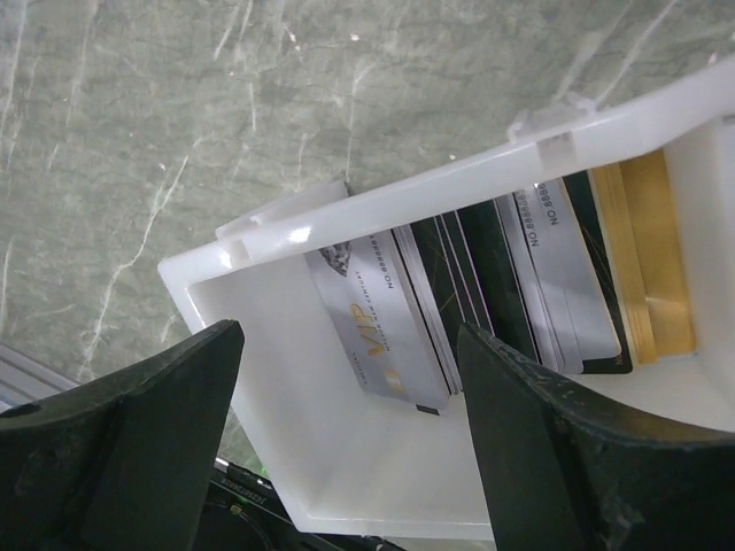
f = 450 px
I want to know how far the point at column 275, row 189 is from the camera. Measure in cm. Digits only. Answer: 21.1
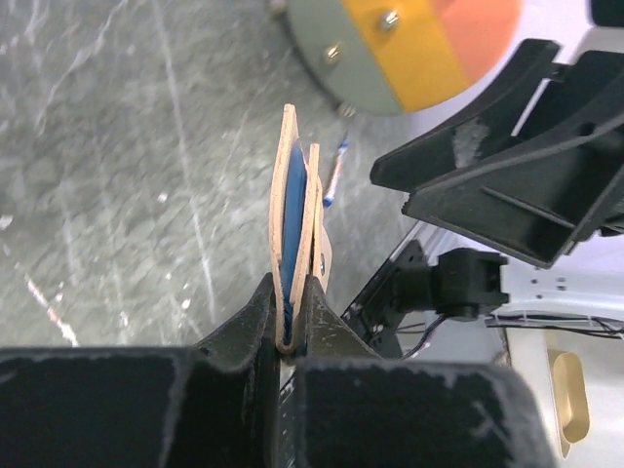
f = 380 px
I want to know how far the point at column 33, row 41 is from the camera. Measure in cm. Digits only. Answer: 27.6
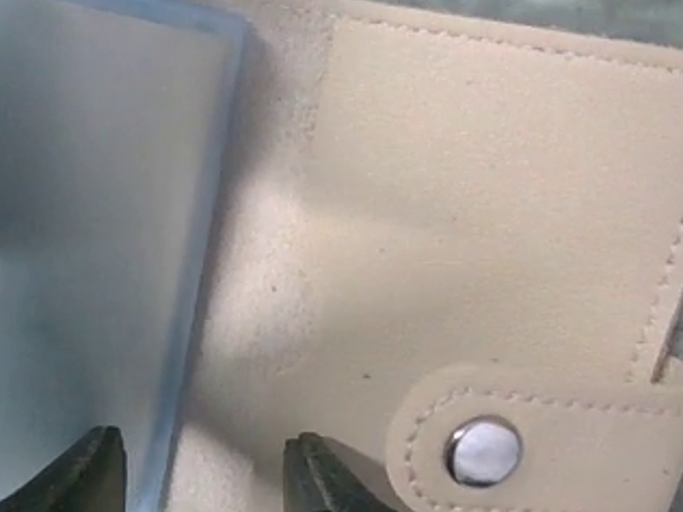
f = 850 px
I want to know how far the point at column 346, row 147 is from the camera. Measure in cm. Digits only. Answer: 13.9
